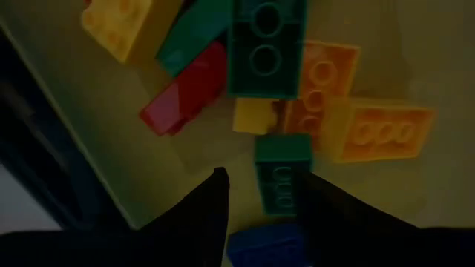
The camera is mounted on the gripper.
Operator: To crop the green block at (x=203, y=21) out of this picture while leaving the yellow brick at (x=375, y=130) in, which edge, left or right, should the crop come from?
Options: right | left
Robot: left
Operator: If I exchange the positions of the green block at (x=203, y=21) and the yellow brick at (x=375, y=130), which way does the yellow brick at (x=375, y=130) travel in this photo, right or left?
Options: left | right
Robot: left
